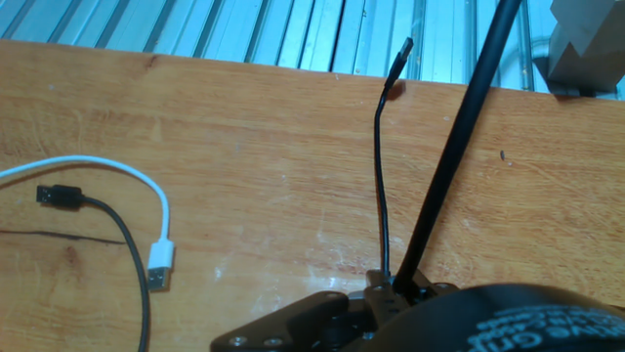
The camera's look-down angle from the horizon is 60°.
